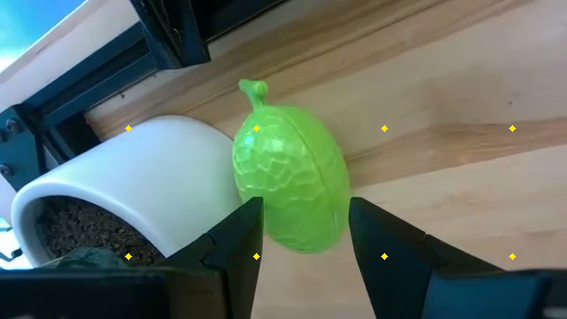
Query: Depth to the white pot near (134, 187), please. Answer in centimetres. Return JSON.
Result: {"estimate_cm": 10.8}
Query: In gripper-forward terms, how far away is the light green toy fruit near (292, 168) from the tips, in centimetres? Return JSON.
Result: {"estimate_cm": 0.7}
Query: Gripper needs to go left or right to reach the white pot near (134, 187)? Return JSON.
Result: {"estimate": "left"}
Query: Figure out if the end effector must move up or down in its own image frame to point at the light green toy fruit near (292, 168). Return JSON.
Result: {"estimate": "up"}
